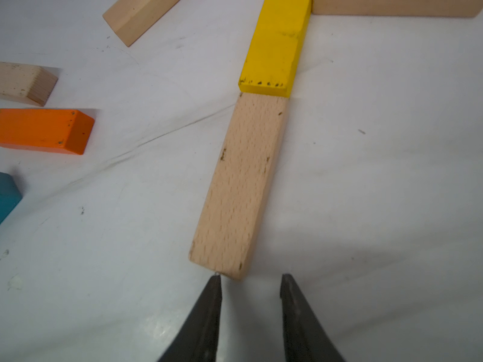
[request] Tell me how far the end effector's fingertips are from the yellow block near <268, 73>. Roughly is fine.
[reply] The straight-line distance between the gripper tips and the yellow block near <268, 73> is 11 cm.
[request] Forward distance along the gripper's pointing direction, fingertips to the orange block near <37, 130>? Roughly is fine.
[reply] Looking down the gripper's axis, the fingertips are behind the orange block near <37, 130> by 8 cm.
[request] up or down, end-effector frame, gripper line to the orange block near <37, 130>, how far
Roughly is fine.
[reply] Aligning the fingers with the orange block near <37, 130>, as seen in the wrist camera, takes a vertical move of 5 cm up.
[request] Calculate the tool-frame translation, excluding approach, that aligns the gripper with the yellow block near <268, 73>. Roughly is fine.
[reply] To center the yellow block near <268, 73> on the tool axis, the gripper moves 1 cm right and 8 cm up.
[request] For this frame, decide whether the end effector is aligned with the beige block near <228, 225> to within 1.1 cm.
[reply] no
